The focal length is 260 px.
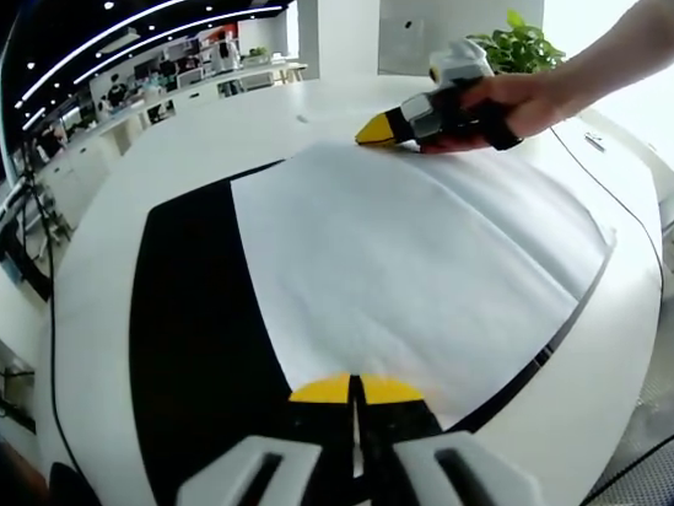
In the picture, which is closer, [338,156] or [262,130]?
[338,156]

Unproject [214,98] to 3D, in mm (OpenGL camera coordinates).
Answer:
(-1056, 1291, -1726)

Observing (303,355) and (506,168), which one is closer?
(303,355)

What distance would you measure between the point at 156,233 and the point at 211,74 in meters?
4.511

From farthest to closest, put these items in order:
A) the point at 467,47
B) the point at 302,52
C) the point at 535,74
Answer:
the point at 302,52 > the point at 467,47 > the point at 535,74

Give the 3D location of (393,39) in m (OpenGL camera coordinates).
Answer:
(0.680, 2.801, -2.482)

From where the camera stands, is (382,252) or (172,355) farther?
(382,252)

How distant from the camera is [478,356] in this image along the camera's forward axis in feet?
0.388

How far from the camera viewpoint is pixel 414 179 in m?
0.235

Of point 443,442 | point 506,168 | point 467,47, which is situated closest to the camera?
point 443,442

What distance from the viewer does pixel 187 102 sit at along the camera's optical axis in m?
1.620

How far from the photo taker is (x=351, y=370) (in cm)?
12.3

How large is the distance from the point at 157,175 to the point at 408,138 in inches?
14.74

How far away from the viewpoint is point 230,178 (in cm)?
28.1

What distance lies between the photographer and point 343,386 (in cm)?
9.2

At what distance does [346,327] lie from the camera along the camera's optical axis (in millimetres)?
141

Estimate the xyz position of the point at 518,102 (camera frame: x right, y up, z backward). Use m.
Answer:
(0.187, 0.160, -0.188)

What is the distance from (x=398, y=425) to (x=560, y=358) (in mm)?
132

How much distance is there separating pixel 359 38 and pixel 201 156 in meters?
2.828

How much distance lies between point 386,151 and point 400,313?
20.8cm

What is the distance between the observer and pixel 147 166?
1.219ft

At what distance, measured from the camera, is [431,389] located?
0.111 m

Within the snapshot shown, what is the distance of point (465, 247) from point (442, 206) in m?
0.048
